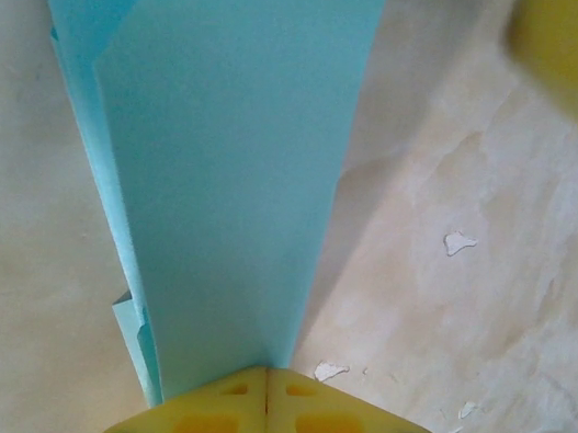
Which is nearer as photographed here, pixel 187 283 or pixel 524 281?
pixel 187 283

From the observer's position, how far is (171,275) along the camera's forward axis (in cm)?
7.2

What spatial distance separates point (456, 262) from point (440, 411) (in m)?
0.055

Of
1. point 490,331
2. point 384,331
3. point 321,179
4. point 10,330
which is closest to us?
point 10,330

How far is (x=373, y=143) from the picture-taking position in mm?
95

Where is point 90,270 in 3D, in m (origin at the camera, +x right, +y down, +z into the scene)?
(-0.031, 0.008, 0.066)

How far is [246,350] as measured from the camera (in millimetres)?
86

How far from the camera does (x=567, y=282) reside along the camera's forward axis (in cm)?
18.1

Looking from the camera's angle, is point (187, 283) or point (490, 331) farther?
point (490, 331)

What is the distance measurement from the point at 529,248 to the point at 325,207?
3.90 inches

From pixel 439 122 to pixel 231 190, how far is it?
5.9cm

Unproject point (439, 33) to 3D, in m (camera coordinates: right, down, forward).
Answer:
(0.033, -0.041, 0.099)

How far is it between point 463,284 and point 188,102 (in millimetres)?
103

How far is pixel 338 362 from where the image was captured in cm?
10.7

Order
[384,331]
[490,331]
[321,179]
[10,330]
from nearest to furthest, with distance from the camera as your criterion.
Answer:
1. [10,330]
2. [321,179]
3. [384,331]
4. [490,331]

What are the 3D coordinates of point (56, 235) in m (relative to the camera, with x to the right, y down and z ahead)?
(-0.034, 0.003, 0.061)

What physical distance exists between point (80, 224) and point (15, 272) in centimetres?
1.1

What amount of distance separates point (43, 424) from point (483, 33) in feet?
0.408

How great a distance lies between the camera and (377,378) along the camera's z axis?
119mm

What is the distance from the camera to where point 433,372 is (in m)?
0.136

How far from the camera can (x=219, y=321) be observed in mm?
80

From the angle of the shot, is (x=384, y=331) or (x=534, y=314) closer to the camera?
(x=384, y=331)

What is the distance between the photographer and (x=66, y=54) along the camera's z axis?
0.056 metres
